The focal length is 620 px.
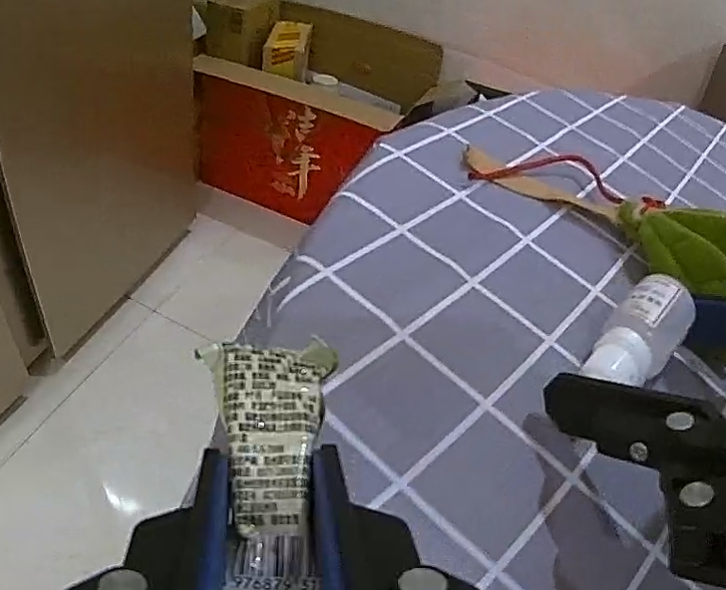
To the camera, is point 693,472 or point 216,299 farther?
point 216,299

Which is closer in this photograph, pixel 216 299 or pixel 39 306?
pixel 39 306

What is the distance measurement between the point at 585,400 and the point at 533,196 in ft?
0.415

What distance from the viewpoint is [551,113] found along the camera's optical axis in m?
0.324

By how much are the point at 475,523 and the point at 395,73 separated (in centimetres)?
121.0

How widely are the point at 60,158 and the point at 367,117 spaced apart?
0.533 meters

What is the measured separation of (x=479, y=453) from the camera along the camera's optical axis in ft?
0.533

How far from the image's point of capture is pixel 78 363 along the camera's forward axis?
975 mm

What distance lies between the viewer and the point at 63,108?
28.72 inches

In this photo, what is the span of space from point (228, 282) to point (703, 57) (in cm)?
102.1

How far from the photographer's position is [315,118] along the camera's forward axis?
3.713ft

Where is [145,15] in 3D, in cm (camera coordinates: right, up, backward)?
(-31.2, 42.5, -81.0)

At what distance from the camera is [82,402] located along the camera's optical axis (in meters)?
0.922

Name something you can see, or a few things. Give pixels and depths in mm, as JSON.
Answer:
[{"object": "flattened snack wrapper", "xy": [268, 443], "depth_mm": 114}]

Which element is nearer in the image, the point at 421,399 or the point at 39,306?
the point at 421,399

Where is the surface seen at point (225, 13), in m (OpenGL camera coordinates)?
(-0.252, 0.556, -1.093)

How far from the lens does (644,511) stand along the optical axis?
15.7cm

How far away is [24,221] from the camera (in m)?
0.739
